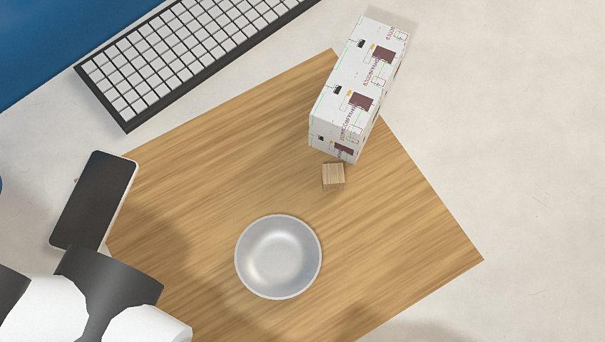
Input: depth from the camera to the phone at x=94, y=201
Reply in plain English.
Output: I'd estimate 81.1cm.
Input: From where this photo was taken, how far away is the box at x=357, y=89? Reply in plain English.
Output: 77.8cm.
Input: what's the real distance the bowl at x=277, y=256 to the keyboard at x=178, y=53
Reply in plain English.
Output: The distance is about 32.3cm.
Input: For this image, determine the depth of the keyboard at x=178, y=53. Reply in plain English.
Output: Approximately 88.5cm.
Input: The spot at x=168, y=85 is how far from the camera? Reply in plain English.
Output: I'd say 86.9cm.
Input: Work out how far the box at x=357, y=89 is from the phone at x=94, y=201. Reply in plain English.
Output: I'd say 36.5cm.
